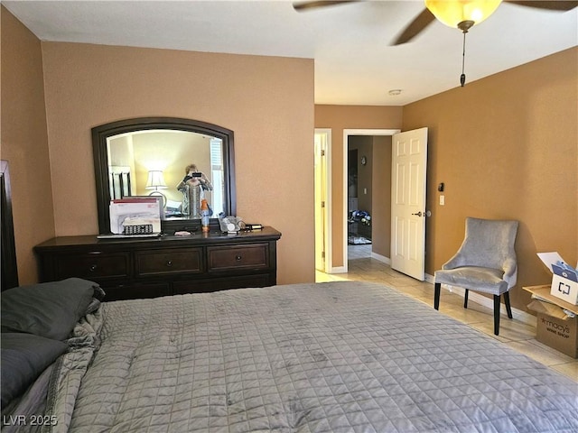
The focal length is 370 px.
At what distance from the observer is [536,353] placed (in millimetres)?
2889

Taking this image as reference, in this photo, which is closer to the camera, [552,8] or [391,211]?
[552,8]

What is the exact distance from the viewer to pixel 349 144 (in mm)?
8898

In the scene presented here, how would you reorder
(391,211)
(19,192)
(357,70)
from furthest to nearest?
(391,211), (357,70), (19,192)

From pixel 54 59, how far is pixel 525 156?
409cm

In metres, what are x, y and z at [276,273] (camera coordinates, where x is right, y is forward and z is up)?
(-0.11, 3.20, -0.50)

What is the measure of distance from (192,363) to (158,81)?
2442 millimetres

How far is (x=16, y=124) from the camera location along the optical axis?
2.30 m

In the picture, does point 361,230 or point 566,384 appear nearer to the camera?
point 566,384

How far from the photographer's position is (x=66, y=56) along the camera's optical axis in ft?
9.18

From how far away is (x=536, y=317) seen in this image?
3365mm

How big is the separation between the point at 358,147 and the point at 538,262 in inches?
222

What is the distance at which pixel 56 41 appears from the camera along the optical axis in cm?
276

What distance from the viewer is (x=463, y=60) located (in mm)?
3059

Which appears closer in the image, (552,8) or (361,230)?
(552,8)

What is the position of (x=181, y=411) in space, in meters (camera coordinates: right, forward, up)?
(-0.30, 1.03, -0.55)

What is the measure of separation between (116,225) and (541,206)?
3.61 meters

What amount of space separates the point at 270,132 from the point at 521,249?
2.63m

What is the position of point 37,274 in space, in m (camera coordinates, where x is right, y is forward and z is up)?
(-1.71, 2.49, -0.40)

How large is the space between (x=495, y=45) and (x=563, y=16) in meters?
0.54

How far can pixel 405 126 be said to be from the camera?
5348 mm

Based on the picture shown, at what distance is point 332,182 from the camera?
5.27 m

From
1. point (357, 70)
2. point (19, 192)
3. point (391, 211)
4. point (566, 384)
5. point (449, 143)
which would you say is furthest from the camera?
point (391, 211)
